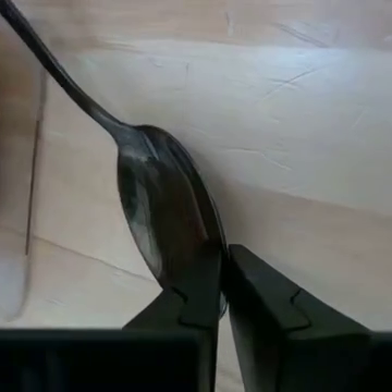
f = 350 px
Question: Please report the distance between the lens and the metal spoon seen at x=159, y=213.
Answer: Approximately 0.117 m.

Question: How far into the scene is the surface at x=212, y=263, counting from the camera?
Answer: Close to 0.087 m.

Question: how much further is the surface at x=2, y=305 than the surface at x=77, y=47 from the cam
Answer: By about 0.037 m.

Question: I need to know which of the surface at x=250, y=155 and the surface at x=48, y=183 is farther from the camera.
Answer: The surface at x=48, y=183, I'd say.

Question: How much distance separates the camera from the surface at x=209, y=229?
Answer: It's about 0.111 m away.

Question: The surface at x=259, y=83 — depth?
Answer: Roughly 0.110 m.

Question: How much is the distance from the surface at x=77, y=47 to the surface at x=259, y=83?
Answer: ~0.075 m

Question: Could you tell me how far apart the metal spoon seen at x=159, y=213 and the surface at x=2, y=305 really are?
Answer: Roughly 0.114 m in a straight line.

